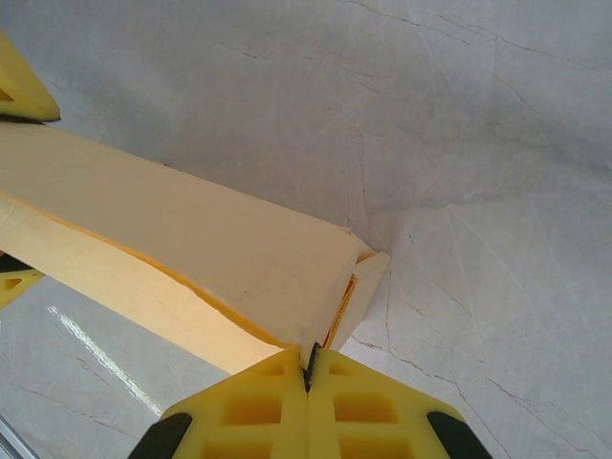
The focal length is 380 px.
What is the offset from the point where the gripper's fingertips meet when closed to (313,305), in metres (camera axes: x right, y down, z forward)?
(0.002, -0.015, 0.009)

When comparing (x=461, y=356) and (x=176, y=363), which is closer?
(x=461, y=356)

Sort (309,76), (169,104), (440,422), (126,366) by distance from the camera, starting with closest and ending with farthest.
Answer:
(440,422), (309,76), (169,104), (126,366)

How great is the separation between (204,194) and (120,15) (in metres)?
0.187

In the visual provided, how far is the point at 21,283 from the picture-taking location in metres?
0.152

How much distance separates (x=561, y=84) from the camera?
0.553 ft

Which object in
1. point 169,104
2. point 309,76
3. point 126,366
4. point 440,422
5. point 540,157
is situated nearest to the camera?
point 440,422

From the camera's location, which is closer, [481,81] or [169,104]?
[481,81]

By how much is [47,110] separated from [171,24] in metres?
0.126

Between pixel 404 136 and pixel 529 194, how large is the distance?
0.212 feet

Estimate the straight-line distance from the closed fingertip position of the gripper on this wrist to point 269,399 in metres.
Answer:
0.024

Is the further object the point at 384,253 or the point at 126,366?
the point at 126,366

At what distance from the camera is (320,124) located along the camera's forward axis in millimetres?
204

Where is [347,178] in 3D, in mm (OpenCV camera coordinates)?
(25, -28, 201)

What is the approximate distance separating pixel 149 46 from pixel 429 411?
0.838 ft

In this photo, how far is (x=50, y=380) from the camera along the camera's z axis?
27.8cm

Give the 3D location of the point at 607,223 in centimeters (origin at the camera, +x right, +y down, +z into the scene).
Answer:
(13.7, -0.3, 16.6)

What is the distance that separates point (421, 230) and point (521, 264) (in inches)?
1.91

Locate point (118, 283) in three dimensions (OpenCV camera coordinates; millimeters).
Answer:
(-63, 18, 128)

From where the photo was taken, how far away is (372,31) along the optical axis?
0.193m

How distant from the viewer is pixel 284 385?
7.2cm

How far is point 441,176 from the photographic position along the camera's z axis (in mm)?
187

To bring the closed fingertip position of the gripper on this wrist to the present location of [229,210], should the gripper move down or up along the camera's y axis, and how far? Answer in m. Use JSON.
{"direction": "up", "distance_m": 0.042}

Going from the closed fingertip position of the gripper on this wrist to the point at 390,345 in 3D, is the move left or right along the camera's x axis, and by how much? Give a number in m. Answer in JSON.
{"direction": "right", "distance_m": 0.046}

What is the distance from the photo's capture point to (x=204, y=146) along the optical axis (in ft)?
0.745

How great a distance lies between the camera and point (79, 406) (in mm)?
270

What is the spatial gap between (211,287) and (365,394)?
0.050 metres
